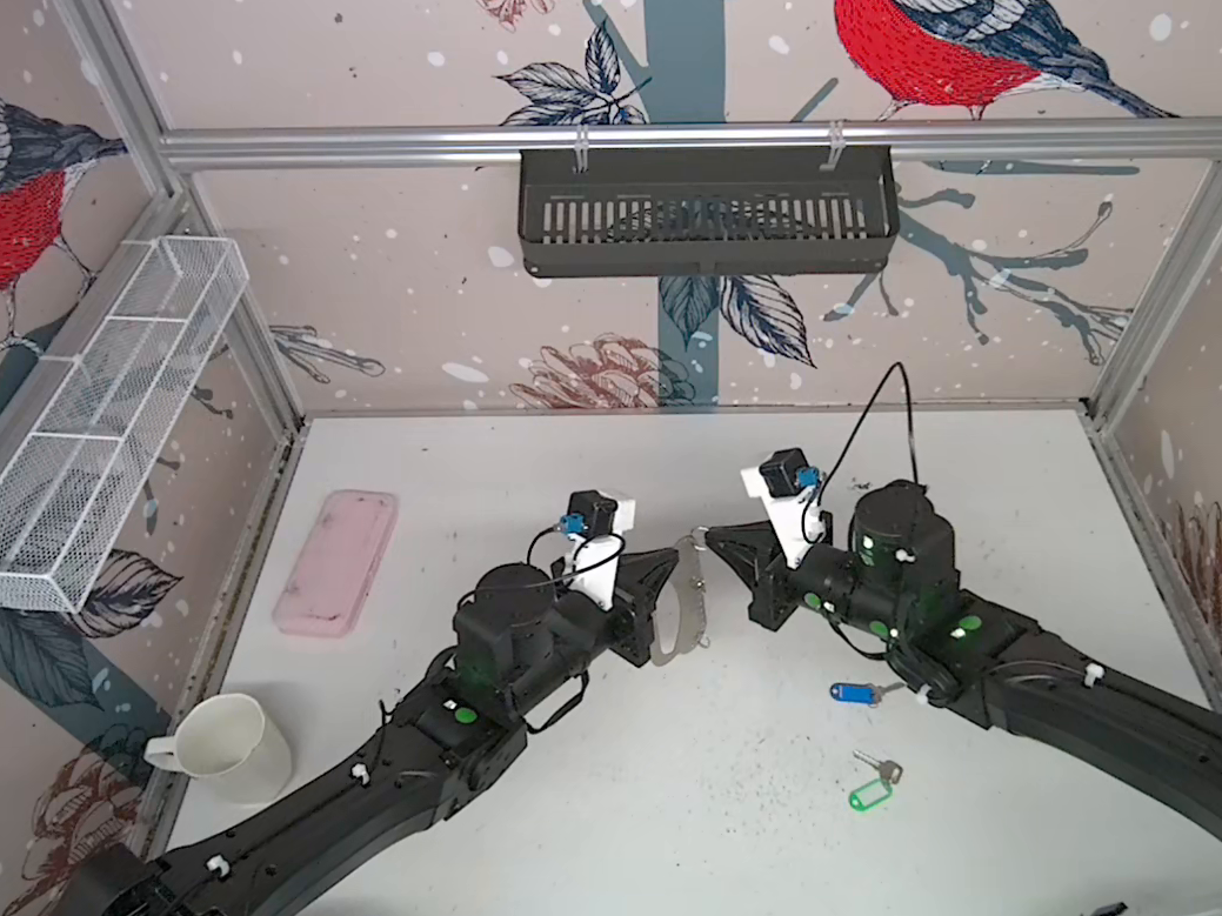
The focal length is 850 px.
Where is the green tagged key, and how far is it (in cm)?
(870, 794), 88.3 cm
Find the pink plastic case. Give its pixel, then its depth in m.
(326, 593), 1.030 m
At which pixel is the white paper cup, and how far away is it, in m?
(224, 730), 0.828 m
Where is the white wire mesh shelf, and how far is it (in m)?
(135, 356), 0.879 m
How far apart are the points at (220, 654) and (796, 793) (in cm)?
71.6
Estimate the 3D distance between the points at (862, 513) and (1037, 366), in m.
0.749
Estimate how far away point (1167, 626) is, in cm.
101.4
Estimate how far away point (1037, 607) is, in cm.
103.3
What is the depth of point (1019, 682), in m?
0.567
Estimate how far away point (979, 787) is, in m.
0.881
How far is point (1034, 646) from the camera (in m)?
0.590
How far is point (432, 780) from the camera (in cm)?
56.3
